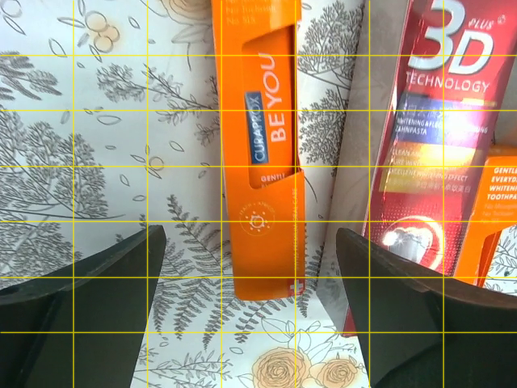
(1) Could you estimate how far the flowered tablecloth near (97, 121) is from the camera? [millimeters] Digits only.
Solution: 160
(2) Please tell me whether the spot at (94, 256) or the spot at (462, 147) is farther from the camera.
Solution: spot at (462, 147)
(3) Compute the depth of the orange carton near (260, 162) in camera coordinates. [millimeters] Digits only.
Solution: 145
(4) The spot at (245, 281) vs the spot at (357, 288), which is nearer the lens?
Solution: spot at (357, 288)
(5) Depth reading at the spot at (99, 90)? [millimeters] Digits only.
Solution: 157
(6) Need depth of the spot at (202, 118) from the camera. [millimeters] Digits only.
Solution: 166
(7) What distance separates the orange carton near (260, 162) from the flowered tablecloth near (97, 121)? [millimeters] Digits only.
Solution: 87
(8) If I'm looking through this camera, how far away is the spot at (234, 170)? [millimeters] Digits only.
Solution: 139
